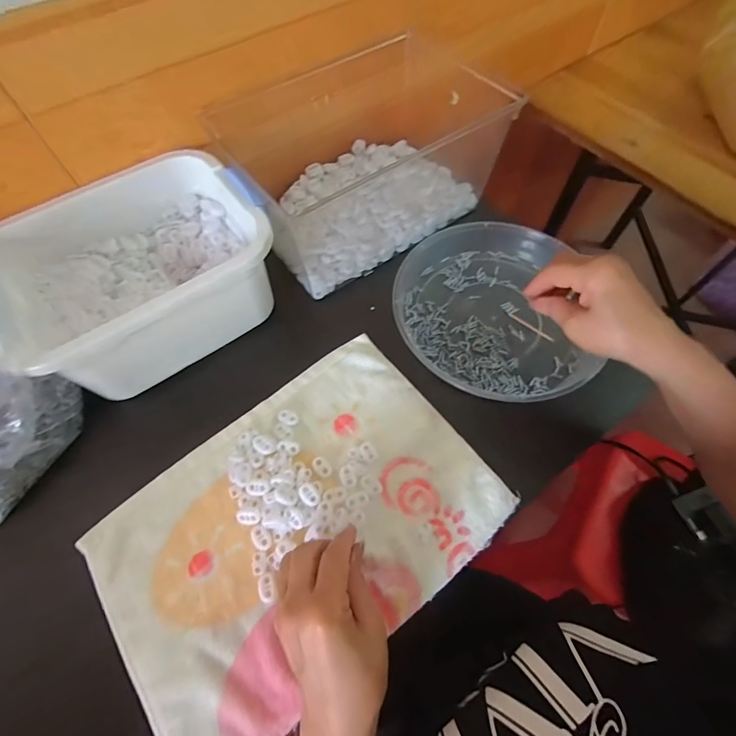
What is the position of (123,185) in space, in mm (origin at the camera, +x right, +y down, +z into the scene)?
(-265, -198, 423)

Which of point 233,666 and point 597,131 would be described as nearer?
point 233,666

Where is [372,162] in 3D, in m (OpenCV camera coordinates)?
(0.006, -0.295, 0.558)

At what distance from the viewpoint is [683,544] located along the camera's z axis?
569mm

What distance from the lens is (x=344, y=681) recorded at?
251 millimetres

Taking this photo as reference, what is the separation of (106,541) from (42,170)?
36.1cm

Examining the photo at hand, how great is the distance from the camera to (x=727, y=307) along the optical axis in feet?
4.568

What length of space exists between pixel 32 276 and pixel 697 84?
1024 millimetres

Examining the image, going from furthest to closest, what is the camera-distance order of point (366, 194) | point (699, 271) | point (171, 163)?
point (699, 271) > point (366, 194) > point (171, 163)

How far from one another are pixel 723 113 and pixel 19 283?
1.010 meters

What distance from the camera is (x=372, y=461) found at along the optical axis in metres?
0.376

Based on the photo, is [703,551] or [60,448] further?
[703,551]

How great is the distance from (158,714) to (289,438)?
0.228 m

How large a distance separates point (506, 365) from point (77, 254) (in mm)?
481

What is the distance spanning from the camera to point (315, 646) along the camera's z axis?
25.5 cm

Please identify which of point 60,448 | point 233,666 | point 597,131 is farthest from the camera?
point 597,131

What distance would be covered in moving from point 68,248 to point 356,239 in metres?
0.315

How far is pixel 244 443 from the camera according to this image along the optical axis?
386 millimetres

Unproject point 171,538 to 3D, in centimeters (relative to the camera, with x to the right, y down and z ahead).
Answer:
(-17.6, 15.3, 35.0)

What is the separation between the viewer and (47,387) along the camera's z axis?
15.04 inches

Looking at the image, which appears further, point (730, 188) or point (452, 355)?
point (730, 188)

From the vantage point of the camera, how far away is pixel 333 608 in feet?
0.838

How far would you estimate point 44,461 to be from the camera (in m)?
0.382
